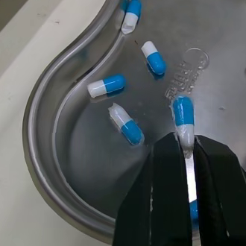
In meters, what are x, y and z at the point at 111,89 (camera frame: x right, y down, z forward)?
(-0.006, -0.017, 0.149)

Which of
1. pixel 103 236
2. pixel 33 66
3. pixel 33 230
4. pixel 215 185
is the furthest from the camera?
pixel 33 66

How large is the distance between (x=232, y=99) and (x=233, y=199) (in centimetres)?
10.5

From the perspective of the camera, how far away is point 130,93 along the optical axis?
153 mm

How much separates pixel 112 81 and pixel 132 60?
2.0 centimetres

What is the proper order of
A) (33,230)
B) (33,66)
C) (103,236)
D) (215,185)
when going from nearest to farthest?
1. (215,185)
2. (103,236)
3. (33,230)
4. (33,66)

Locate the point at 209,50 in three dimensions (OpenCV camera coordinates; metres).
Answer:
(0.051, -0.043, 0.167)

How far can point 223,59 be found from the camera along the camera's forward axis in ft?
0.543

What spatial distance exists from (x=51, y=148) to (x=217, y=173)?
0.085m

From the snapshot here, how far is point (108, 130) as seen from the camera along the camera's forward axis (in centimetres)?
14.7

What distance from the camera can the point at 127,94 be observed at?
153mm

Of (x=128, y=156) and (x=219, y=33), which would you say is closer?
(x=128, y=156)

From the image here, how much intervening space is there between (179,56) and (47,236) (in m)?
0.114

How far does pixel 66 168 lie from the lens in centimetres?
13.7

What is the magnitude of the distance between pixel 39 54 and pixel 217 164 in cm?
12.3

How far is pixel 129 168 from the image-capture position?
0.141m

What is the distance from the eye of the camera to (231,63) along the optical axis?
16.5 cm

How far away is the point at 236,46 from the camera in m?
0.168

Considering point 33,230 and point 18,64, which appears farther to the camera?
point 18,64

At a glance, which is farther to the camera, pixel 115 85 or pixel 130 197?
pixel 115 85

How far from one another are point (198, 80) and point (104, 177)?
0.074 metres

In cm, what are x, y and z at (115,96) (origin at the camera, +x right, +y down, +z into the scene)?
(-0.4, -1.4, 15.2)

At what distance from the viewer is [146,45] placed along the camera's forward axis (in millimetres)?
157
